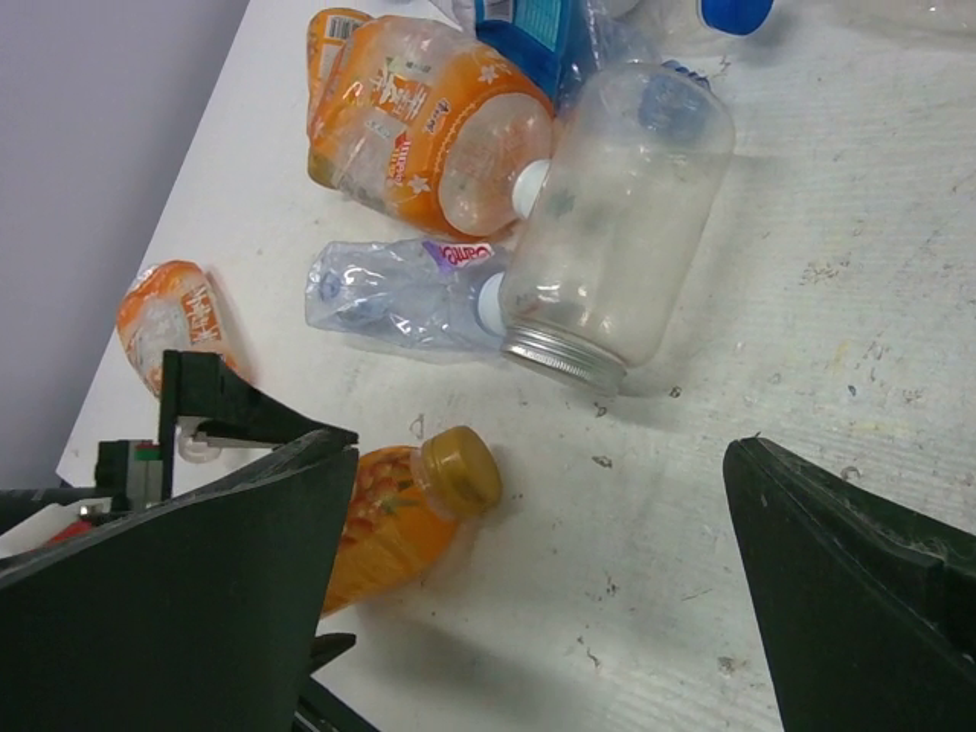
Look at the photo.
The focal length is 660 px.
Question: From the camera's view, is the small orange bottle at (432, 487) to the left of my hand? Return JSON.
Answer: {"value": true}

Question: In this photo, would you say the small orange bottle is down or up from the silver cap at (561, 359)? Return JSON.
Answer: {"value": "down"}

